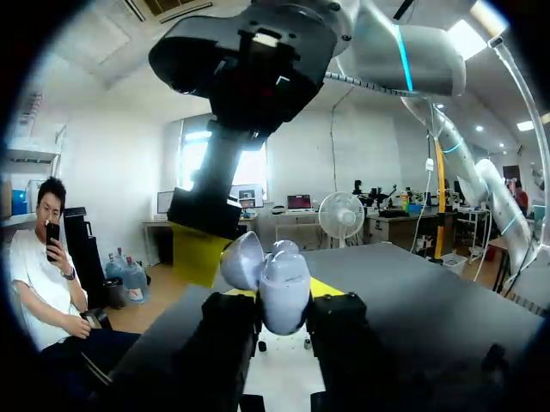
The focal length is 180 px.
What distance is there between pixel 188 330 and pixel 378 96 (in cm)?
356.7

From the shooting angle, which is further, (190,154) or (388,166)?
(190,154)

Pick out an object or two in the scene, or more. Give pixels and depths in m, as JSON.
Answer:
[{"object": "pale lavender earbud case", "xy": [284, 291], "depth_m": 0.068}]

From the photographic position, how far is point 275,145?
2822 mm

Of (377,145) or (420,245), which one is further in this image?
(377,145)

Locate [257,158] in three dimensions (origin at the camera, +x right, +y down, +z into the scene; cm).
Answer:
(-42.1, -84.2, 285.2)

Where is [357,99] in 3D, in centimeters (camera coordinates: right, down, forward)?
(130.3, -192.1, 253.9)

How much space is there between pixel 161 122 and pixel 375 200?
357.7 centimetres

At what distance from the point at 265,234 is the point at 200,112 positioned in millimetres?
2364

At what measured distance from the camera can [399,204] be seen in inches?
97.08

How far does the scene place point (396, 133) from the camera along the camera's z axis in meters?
2.563

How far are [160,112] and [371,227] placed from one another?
3519mm

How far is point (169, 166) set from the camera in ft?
8.893

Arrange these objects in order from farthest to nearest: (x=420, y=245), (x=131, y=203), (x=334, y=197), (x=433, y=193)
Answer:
(x=433, y=193) > (x=131, y=203) > (x=420, y=245) > (x=334, y=197)

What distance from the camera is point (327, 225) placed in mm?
1216

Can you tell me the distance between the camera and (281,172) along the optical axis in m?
2.837

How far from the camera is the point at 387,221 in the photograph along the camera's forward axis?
1423mm

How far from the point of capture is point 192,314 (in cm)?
26.5
